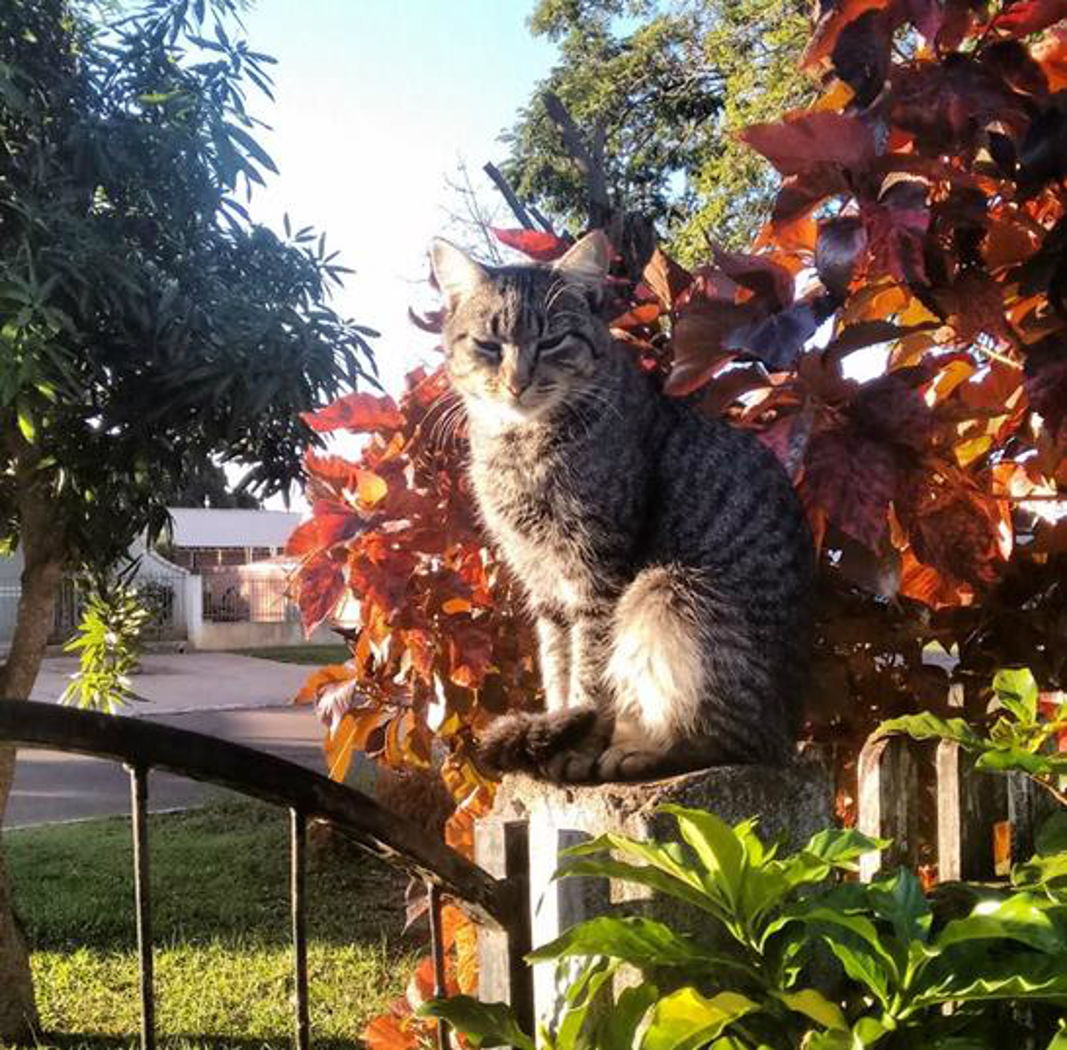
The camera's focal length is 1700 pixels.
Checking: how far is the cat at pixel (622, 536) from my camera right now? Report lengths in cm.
139
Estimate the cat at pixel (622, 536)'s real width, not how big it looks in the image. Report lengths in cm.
23
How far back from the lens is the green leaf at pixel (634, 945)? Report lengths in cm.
111
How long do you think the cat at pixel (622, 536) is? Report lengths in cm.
44
